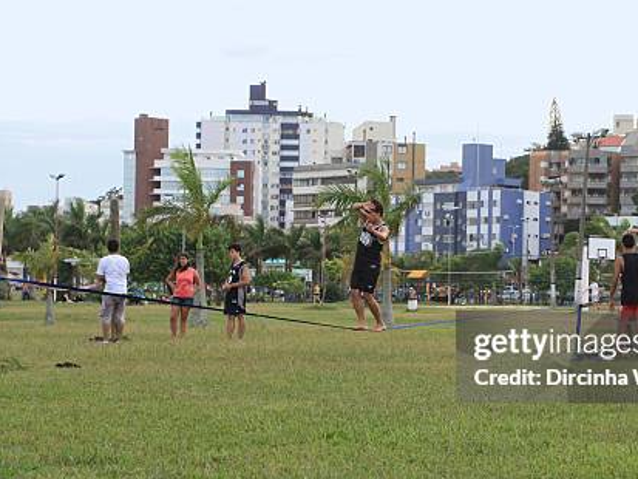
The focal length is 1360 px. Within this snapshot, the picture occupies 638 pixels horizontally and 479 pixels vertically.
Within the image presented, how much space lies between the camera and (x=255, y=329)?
3043 cm

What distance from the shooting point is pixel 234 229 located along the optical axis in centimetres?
3837

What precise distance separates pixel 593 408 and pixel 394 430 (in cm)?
266

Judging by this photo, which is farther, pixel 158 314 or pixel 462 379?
pixel 158 314

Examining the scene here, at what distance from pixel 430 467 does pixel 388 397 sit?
4.63 metres

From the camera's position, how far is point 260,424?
36.0 feet

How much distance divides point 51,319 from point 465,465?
28395mm

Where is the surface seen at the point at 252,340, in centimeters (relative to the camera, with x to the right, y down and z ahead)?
(-121, 185, 2481)

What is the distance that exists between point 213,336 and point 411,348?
20.0 ft

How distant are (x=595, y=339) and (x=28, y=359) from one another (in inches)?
352

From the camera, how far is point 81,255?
5027 centimetres

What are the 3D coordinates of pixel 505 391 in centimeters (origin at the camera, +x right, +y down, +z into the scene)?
(184, 150, 1329)

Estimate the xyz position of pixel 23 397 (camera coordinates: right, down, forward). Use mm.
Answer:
(-2810, 1510, 13025)

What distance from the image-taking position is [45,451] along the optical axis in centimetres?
928

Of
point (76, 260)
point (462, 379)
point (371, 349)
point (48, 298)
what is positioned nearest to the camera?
point (462, 379)

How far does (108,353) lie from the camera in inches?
804

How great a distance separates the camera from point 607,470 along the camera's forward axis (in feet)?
28.3

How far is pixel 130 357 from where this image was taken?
19257mm

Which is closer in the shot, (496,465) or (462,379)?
(496,465)

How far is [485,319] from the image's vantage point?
1304 centimetres

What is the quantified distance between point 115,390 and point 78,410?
2032 mm

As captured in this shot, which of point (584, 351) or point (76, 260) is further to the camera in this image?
point (76, 260)

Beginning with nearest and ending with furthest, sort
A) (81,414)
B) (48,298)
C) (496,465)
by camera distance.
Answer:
(496,465), (81,414), (48,298)
